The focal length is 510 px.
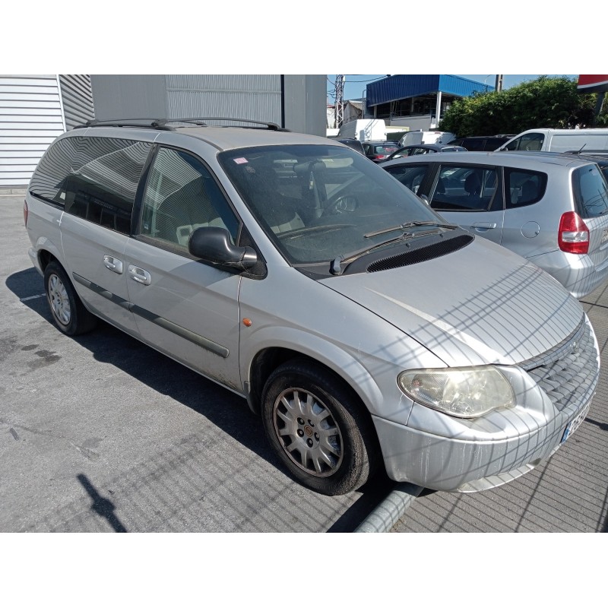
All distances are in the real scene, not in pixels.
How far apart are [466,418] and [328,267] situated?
1.03 metres

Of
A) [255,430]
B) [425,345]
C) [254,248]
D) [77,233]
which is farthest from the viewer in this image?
[77,233]

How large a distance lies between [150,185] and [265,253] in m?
1.22

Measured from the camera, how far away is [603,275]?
5.12 m

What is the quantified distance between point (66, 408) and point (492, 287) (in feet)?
9.79

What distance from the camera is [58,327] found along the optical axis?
502cm

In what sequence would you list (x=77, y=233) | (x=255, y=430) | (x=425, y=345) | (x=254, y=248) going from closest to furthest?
(x=425, y=345), (x=254, y=248), (x=255, y=430), (x=77, y=233)

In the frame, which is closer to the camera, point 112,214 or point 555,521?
point 555,521

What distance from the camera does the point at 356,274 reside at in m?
2.70

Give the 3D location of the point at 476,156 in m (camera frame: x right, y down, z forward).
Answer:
(1.85, -1.58, 5.48)

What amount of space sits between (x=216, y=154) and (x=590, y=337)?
257 cm

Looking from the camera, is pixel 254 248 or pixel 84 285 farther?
pixel 84 285

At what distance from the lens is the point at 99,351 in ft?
15.0

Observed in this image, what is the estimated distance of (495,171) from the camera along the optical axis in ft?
17.2

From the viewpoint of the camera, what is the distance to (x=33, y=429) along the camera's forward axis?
133 inches

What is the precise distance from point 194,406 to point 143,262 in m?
1.09

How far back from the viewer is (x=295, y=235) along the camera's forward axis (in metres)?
2.92

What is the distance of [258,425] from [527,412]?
1.78 m

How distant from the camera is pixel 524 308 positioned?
9.26 ft

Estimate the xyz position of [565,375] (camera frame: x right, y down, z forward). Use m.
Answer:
(1.38, 0.37, 2.68)

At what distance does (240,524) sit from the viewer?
2580mm

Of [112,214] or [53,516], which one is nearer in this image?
[53,516]

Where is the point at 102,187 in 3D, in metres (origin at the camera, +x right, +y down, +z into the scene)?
(-1.54, -0.90, 3.91)
